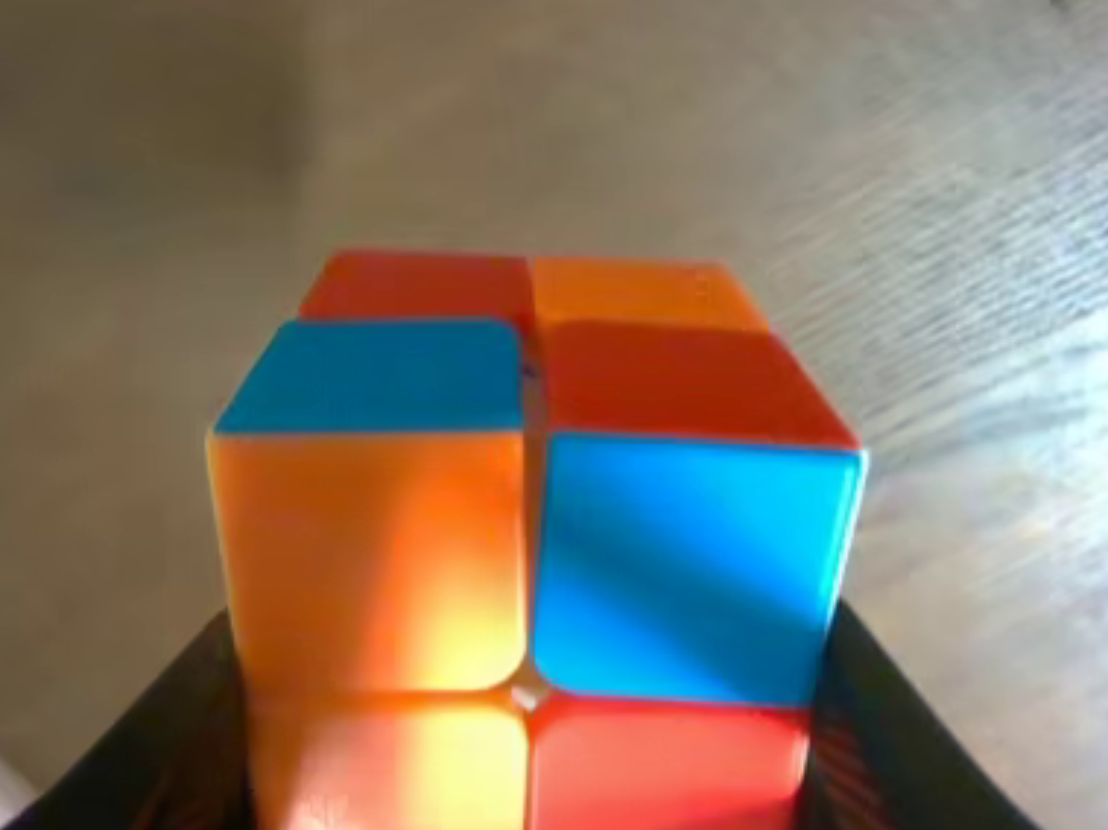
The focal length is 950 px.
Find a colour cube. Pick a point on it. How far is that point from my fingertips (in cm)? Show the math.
Where the fingertips would meet: pixel (477, 660), depth ~ 9.5 cm
Colour cube: pixel (536, 460), depth ~ 6.9 cm
Forward = object depth - fingertip depth = 6.9 - 9.5 = -2.6 cm
Right of the fingertips ~ 0.4 cm
Down from the fingertips ~ -2.4 cm
Total distance = sqrt(forward**2 + right**2 + down**2) = sqrt((-2.6)**2 + 0.4**2 + (-2.4)**2) = 3.6 cm
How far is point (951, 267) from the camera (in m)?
0.20
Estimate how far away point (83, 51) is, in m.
0.19
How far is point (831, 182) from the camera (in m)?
0.19
